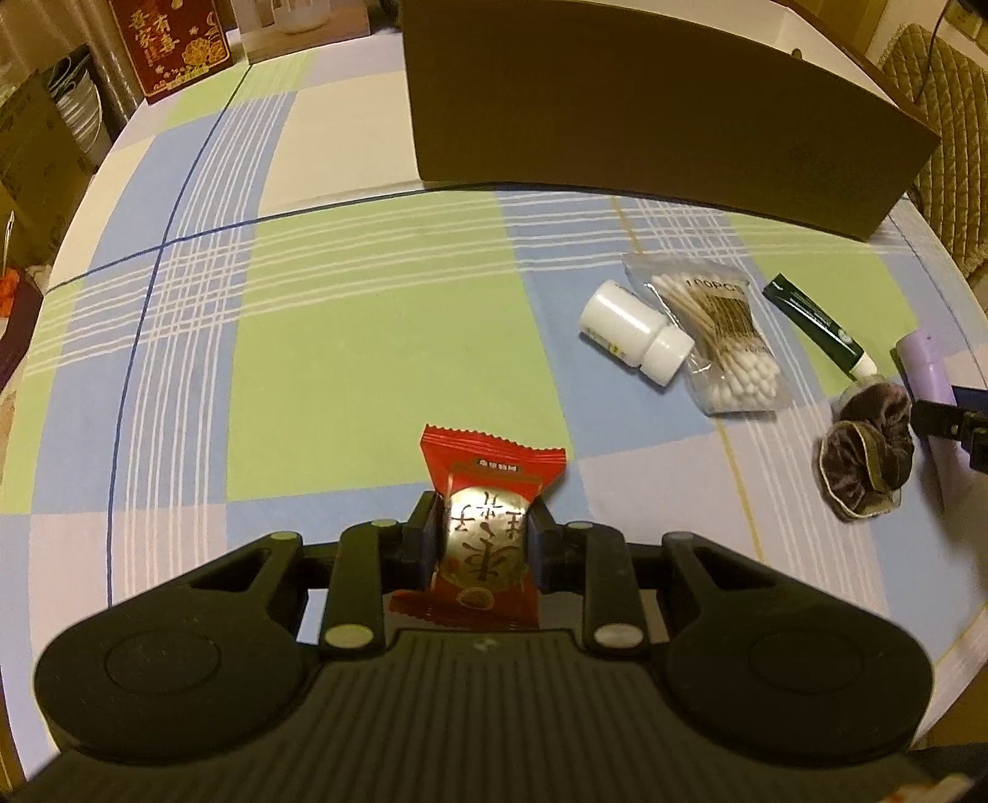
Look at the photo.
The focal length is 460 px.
Between the white bottle at (636, 333) and the red snack packet at (488, 478), which is nearer the lens? Format: JSON -> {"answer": "red snack packet"}
What's the overall length of the white bottle at (636, 333) (meters)? Format: JSON -> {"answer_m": 0.046}
